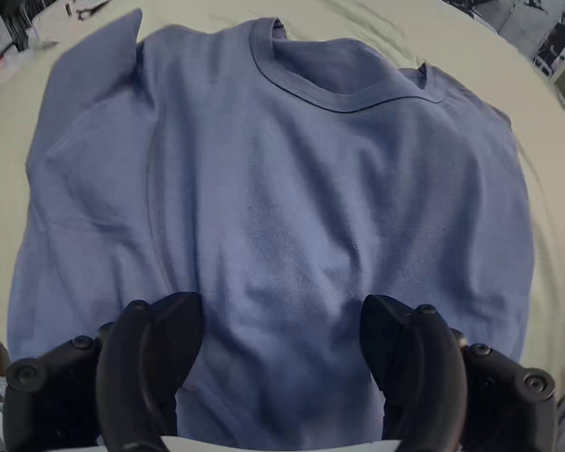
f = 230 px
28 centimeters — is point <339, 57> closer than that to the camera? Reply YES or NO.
YES
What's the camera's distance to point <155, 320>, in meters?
0.088 meters
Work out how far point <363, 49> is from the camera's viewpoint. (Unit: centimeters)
12.4 centimeters
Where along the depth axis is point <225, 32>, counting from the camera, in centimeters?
13.8 centimeters
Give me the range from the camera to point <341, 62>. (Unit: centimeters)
12.9 centimeters
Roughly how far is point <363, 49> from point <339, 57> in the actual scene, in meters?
0.021 meters
